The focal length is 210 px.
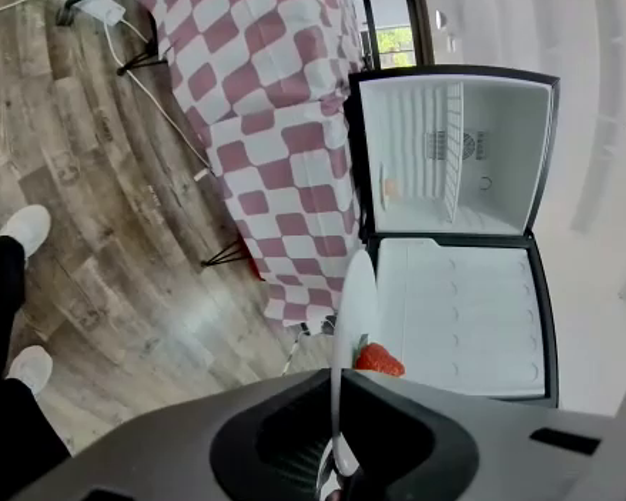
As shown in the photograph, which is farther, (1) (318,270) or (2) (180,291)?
(2) (180,291)

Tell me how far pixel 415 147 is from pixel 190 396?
1355 millimetres

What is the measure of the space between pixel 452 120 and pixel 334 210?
15.30 inches

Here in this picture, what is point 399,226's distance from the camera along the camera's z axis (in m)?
0.574

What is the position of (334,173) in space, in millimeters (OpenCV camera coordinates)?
(42, -158, 427)

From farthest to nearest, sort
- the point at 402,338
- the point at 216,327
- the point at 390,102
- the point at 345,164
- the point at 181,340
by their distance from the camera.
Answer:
1. the point at 216,327
2. the point at 181,340
3. the point at 390,102
4. the point at 345,164
5. the point at 402,338

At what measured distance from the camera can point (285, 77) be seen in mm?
349

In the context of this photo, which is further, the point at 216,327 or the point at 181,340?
the point at 216,327

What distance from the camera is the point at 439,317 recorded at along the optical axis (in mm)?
397

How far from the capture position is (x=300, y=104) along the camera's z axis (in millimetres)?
365

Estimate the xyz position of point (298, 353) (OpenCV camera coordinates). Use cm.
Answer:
(-14.1, 91.2, 179.1)

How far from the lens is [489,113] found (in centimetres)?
44.4

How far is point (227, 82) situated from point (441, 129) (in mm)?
575

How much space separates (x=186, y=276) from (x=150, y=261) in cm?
17.6

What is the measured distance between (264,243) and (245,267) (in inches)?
26.30

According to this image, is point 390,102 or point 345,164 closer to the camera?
point 345,164

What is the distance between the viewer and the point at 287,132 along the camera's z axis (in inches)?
15.81

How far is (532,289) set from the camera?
13.44 inches

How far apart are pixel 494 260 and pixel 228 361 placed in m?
1.267

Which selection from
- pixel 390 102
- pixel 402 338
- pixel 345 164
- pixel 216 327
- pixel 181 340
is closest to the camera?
pixel 402 338

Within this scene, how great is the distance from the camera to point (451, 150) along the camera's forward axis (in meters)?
0.489

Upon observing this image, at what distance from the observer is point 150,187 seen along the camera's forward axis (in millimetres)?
718

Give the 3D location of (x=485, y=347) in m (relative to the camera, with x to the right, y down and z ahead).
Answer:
(0.348, 0.195, 0.329)
